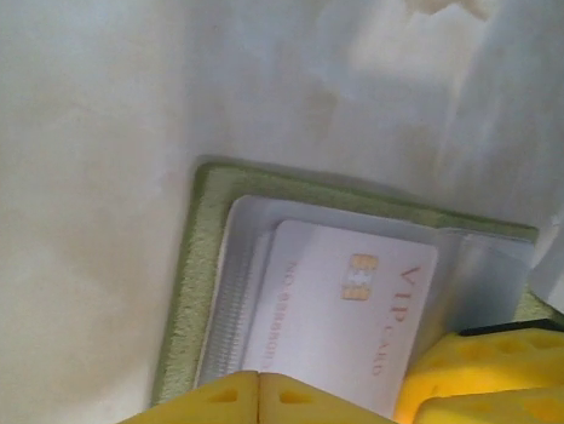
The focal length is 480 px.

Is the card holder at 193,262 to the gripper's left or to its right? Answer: Left.
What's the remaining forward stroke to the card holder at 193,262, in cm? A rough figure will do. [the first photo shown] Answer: 2 centimeters.
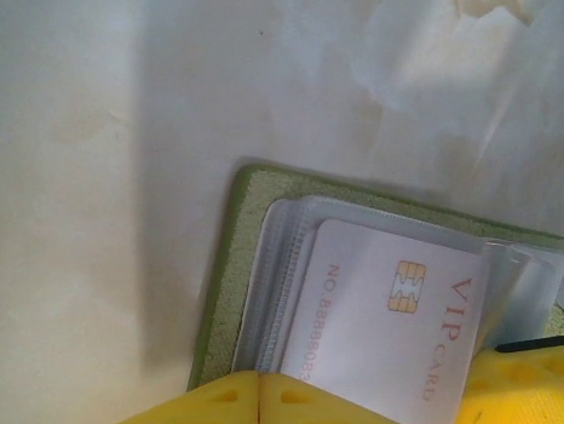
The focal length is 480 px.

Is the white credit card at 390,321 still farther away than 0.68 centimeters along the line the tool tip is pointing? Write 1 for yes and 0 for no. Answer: 1
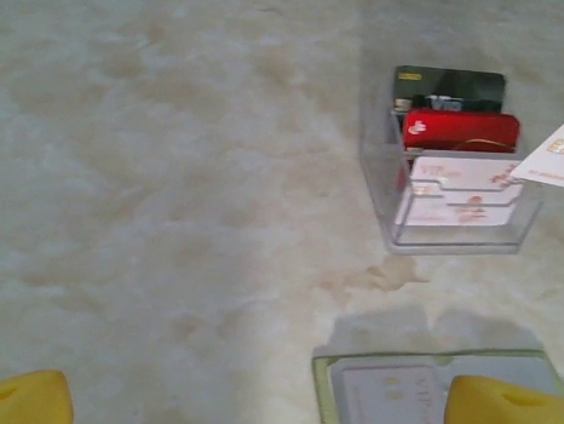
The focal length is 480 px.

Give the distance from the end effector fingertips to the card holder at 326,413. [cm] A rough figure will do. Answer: 19 centimeters.
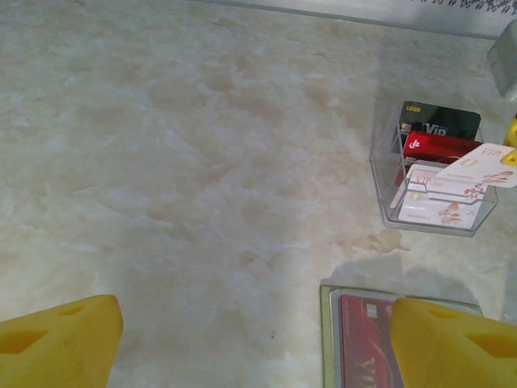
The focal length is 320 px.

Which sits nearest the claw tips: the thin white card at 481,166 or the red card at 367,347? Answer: The red card.
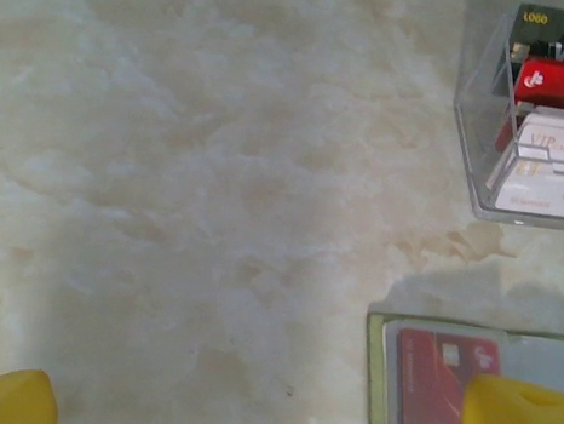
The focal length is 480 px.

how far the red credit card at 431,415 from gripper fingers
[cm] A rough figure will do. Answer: 18 centimeters.
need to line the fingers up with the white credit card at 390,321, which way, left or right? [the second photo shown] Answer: Right.
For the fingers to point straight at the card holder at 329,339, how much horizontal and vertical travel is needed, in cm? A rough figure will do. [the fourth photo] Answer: Right by 6 centimeters, down by 15 centimeters.
